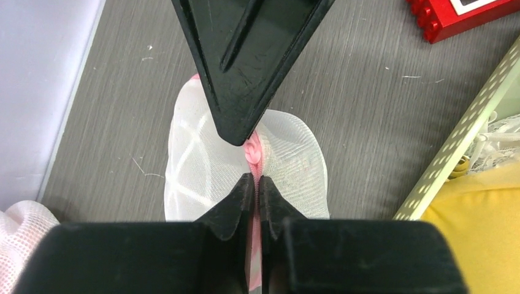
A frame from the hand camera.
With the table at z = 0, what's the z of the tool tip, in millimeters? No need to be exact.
Approximately 147 millimetres.
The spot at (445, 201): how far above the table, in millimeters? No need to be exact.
Approximately 30 millimetres.
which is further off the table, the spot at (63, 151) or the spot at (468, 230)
The spot at (468, 230).
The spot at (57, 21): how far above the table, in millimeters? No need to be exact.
Approximately 32 millimetres.
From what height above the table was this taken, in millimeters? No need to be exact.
Approximately 292 millimetres.
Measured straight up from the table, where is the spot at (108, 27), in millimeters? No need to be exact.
Approximately 0 millimetres.
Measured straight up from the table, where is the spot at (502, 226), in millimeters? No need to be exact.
Approximately 51 millimetres.
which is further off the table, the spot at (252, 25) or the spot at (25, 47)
The spot at (252, 25).
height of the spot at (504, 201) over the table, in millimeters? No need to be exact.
Approximately 46 millimetres.
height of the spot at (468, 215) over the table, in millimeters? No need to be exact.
Approximately 40 millimetres.
